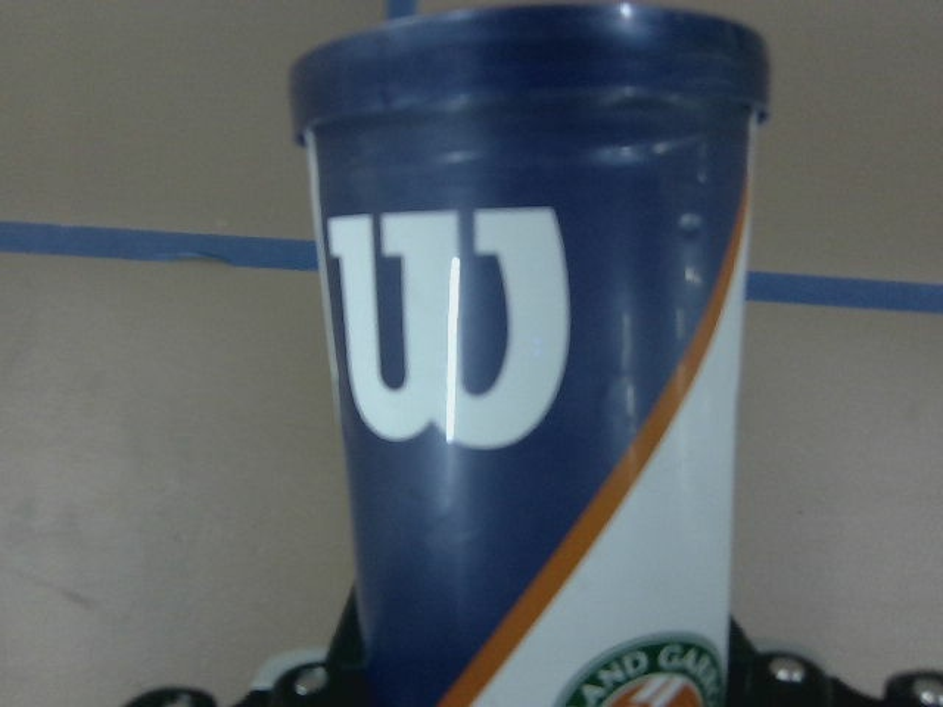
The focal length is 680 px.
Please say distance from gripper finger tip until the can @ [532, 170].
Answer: 11.1 centimetres
